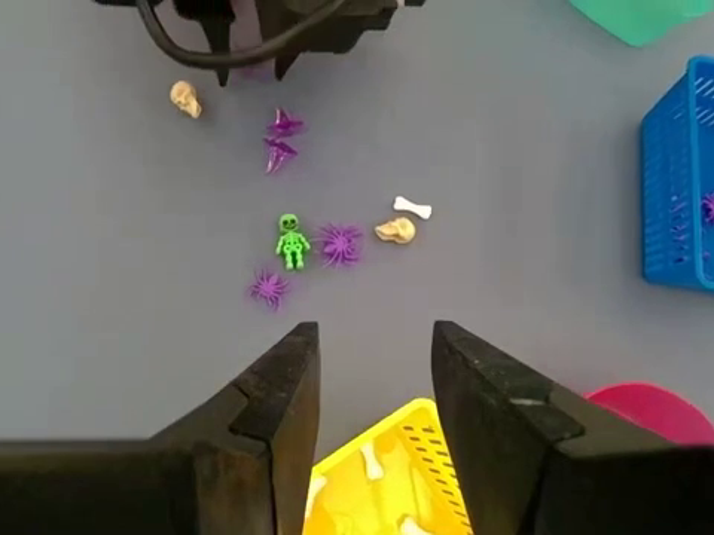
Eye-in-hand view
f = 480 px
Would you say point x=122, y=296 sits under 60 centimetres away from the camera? yes
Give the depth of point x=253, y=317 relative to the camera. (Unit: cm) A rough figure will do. 29 centimetres
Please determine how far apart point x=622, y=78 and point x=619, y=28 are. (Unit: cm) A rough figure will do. 4 centimetres
